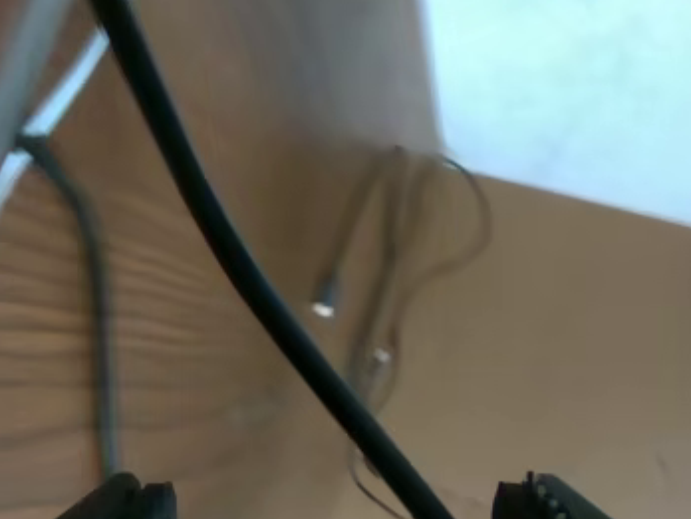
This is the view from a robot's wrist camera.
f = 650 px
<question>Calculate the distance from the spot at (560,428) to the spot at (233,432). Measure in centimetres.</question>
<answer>My estimate is 58.1 cm.</answer>
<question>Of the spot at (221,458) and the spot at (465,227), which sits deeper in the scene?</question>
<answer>The more distant is the spot at (465,227).</answer>
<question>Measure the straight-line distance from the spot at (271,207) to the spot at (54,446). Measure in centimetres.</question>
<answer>15.9 cm or so.</answer>
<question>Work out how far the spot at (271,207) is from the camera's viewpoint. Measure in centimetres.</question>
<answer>I'd estimate 31.9 cm.</answer>
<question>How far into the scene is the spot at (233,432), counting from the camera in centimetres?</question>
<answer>About 36.0 cm.</answer>
